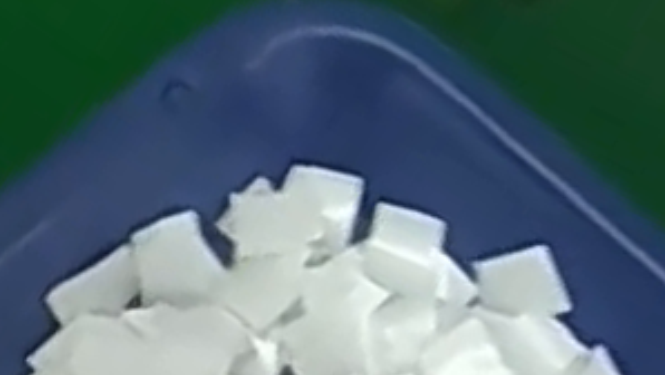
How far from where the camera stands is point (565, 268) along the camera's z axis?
0.321 meters

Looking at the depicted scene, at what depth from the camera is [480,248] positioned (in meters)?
0.329

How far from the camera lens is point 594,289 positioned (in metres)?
0.319

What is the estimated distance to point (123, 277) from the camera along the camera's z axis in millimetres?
320

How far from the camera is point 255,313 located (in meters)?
0.324

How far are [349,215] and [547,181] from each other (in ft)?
0.163

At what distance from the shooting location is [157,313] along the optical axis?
32.0 cm

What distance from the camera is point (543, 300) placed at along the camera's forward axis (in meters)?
0.324

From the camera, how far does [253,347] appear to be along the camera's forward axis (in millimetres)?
321

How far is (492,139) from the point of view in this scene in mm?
319

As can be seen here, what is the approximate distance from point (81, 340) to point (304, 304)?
0.158 ft

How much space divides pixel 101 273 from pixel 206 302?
24 mm

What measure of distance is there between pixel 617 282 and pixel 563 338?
0.017 metres

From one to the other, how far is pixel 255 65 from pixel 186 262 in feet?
0.147

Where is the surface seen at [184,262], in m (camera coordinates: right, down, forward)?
(-0.032, 0.016, 0.325)

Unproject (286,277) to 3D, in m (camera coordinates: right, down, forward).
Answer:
(-0.010, 0.020, 0.329)

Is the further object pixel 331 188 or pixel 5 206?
pixel 331 188

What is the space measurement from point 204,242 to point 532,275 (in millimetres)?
71

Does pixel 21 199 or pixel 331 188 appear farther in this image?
pixel 331 188

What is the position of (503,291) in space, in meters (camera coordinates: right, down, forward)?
(0.037, 0.022, 0.327)
